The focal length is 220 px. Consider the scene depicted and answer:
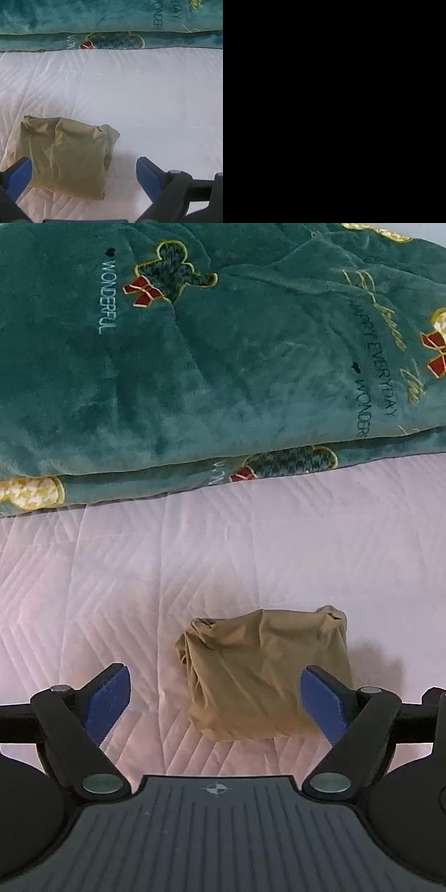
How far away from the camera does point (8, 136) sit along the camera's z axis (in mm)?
464

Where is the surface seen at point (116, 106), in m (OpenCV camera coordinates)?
(0.012, -0.010, 0.508)

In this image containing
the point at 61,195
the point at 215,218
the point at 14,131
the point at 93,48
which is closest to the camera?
the point at 215,218

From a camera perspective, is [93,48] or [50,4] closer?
[50,4]

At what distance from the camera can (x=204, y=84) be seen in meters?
0.540

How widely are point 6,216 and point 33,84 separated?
52.0 cm

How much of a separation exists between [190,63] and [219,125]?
0.193 metres

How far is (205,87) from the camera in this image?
1.757 feet

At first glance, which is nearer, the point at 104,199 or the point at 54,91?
the point at 104,199

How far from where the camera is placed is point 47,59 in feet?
1.895

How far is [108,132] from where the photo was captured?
44.8 cm

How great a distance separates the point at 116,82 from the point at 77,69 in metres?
0.111

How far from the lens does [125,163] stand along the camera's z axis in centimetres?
43.6

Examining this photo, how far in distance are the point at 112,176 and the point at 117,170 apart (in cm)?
1.6

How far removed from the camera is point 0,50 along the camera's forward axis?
578mm

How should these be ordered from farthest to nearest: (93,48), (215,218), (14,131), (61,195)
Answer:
(93,48) → (14,131) → (61,195) → (215,218)

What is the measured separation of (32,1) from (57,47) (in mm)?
155

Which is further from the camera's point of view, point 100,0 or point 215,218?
point 100,0

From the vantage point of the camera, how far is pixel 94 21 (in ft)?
1.596

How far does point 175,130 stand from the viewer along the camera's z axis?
1.578ft

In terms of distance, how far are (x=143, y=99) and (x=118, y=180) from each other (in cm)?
20.2

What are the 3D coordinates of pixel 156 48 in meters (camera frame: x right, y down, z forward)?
(0.131, -0.178, 0.591)

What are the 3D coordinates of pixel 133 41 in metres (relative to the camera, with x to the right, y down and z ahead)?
(0.063, -0.192, 0.576)
